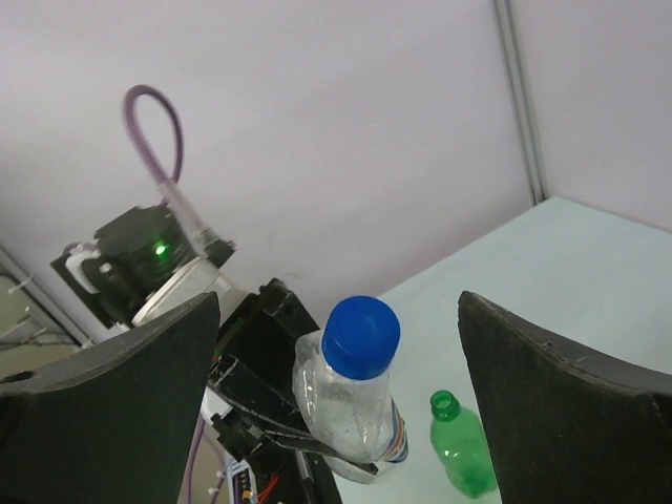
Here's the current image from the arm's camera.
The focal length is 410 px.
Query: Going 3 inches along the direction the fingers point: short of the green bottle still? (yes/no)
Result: No.
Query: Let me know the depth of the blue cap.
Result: The camera is 6.1 inches from the blue cap.
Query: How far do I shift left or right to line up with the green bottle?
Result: 4.9 inches right, approximately.
